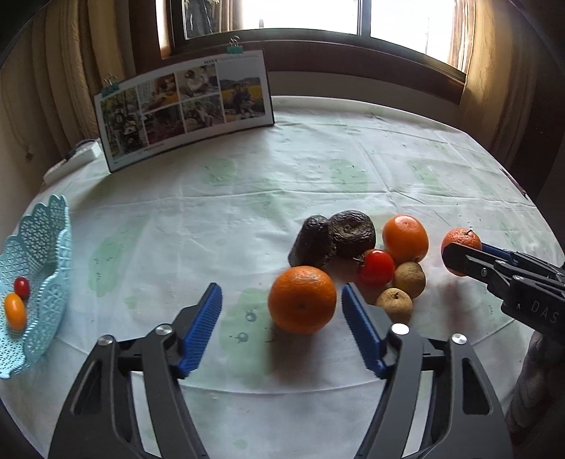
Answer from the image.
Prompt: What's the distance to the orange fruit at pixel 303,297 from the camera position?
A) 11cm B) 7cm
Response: A)

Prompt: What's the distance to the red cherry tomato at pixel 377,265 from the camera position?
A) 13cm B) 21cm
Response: A)

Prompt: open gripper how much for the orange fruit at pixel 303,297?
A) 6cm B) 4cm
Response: B)

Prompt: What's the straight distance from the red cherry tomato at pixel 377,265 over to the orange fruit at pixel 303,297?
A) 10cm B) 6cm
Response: B)

